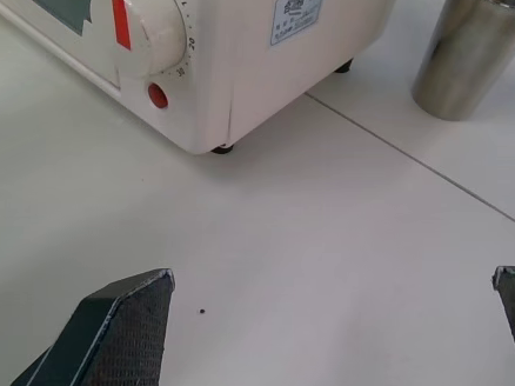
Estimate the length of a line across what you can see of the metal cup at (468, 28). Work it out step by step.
Physical span ≈ 5.5 cm
Edges: (442, 9), (510, 61)
Apparent span = √((510 − 442)² + (61 − 9)²) = 86 px
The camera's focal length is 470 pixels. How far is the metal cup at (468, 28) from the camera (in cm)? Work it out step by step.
Distance = focal length × physical span ÷ apparent span = 470 × 5.5 ÷ 86 = 30.1 cm
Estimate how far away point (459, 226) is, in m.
0.28
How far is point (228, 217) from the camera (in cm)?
25.0
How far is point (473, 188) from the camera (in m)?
0.30
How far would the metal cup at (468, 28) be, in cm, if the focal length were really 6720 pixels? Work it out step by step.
Distance = focal length × physical span ÷ apparent span = 6720 × 5.5 ÷ 86 = 429.8 cm
